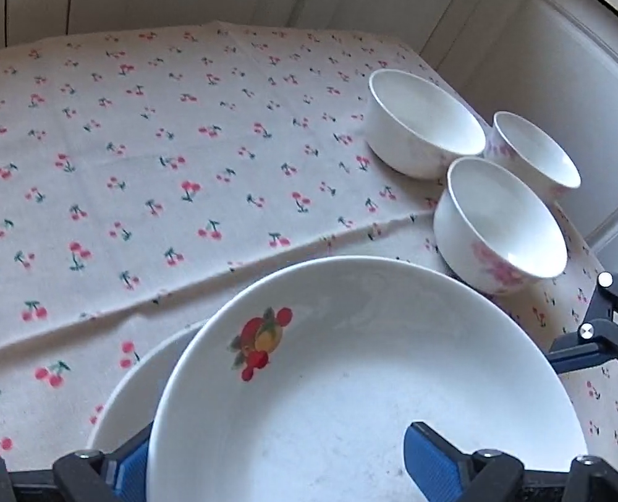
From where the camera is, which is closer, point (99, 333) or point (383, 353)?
point (383, 353)

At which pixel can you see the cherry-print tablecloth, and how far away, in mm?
[123, 164], 282 mm

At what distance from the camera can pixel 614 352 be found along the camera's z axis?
0.169 metres

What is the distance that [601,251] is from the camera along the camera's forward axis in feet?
2.487

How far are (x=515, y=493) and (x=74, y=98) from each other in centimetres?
35.8

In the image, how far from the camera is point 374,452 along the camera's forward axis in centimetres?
15.5

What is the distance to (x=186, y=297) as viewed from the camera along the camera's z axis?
0.240 metres

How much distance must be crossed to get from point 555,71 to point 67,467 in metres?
0.934

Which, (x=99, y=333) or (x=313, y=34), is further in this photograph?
(x=313, y=34)

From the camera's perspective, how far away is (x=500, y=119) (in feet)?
1.401

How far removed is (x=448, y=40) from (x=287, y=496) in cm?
100.4

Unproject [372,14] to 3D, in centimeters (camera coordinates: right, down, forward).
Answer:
(12.4, -46.0, 80.1)

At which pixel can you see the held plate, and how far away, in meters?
[359,399], 0.165 meters

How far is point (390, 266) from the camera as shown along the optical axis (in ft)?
0.571

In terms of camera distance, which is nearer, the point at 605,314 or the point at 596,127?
the point at 605,314

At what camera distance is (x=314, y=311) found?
0.545 feet

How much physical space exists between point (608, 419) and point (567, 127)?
643mm

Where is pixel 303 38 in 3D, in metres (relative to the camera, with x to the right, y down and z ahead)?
(-0.005, -0.243, 0.484)

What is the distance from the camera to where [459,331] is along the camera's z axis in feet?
0.606
